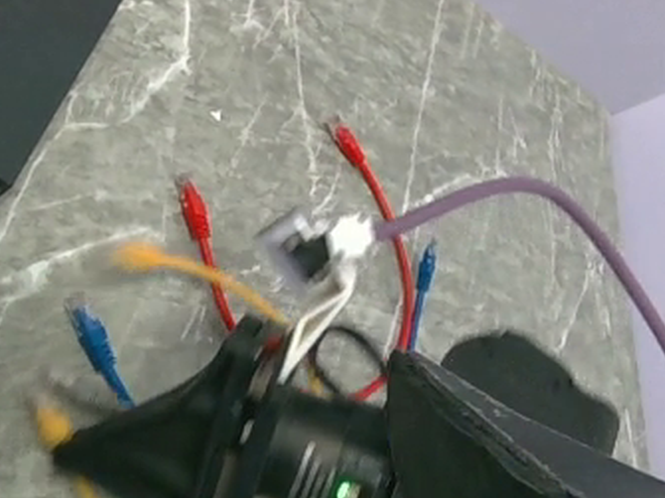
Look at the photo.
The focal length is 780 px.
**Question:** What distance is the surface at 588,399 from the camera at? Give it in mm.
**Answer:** It's 302mm away.

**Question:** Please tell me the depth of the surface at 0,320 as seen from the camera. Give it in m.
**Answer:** Approximately 0.379m.

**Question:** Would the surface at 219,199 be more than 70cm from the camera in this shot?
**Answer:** No.

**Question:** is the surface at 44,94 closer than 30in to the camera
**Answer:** Yes.

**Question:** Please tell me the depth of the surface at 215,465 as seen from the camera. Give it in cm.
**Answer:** The surface at 215,465 sits about 33.6cm away.

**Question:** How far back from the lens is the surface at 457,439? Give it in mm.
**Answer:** It's 111mm away.

